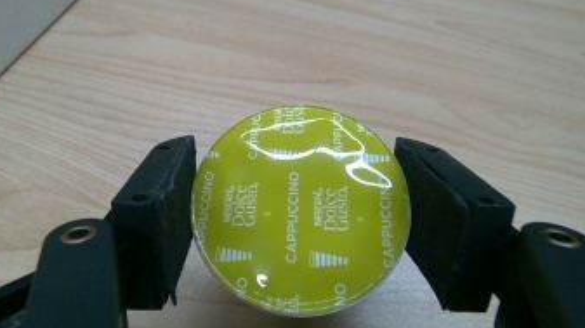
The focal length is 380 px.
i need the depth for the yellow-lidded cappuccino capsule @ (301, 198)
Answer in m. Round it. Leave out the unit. 0.09
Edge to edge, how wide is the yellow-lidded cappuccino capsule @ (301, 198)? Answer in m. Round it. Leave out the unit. 0.05
